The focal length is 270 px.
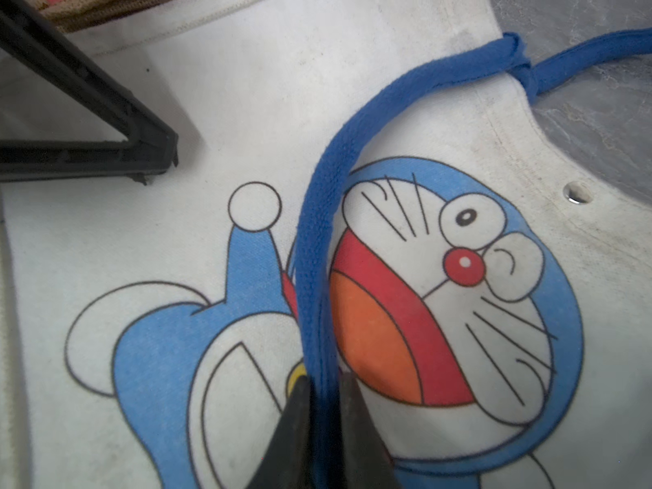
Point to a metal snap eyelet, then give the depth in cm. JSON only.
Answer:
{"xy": [579, 197], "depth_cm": 12.5}

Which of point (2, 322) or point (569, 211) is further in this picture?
point (569, 211)

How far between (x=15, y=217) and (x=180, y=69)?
0.309 feet

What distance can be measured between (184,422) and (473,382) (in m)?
0.104

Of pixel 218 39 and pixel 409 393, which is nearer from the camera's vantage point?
pixel 409 393

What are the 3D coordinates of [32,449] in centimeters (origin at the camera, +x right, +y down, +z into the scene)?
(-9.3, 6.1, 8.8)

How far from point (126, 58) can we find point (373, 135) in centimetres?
13.4

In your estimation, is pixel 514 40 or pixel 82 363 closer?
pixel 82 363

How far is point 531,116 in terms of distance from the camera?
0.136m

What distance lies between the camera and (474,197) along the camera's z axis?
12.6cm

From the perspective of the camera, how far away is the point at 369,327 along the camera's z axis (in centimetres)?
10.9

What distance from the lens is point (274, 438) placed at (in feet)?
0.226

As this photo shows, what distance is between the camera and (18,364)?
0.095m

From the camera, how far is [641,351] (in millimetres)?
108

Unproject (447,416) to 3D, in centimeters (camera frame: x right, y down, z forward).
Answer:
(4.3, 5.8, 10.1)

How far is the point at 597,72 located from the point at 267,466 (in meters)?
0.261

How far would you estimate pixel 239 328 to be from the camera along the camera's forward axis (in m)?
0.105

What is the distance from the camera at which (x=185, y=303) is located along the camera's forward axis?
0.106 m
